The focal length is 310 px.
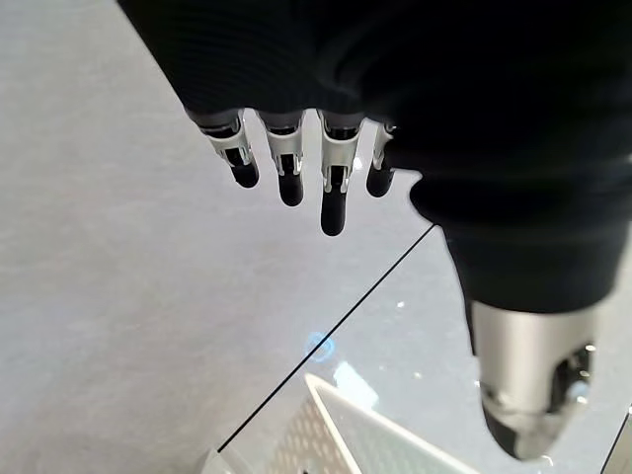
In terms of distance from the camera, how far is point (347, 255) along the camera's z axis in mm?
637

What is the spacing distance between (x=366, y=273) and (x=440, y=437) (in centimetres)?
33.2

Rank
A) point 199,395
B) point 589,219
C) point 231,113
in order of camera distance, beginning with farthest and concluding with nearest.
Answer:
point 199,395
point 231,113
point 589,219

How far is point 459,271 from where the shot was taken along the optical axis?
0.083 metres

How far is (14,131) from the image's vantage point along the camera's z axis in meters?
0.529

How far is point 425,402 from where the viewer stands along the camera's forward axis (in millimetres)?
586

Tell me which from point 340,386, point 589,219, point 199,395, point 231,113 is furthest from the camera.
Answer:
point 340,386

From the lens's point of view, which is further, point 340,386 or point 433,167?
point 340,386

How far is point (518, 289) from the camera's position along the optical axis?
7.7 centimetres

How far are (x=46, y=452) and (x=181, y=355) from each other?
0.653ft

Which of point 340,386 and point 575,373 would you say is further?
point 340,386

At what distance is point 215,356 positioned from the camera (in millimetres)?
509

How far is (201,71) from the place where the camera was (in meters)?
0.065

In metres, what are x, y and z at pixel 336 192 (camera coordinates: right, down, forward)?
(0.008, -0.038, 0.188)

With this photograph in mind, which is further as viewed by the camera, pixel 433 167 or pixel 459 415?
pixel 459 415

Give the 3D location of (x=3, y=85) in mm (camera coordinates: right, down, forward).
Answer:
(-573, -305, 547)

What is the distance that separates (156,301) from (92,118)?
37.1cm

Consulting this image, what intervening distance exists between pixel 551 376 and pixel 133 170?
658 millimetres

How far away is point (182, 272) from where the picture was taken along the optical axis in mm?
536

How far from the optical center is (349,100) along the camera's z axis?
68mm

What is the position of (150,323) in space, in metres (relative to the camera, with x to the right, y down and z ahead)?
(-0.275, 0.110, 0.498)

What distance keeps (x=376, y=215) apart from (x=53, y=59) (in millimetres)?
705

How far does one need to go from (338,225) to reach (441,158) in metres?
0.145
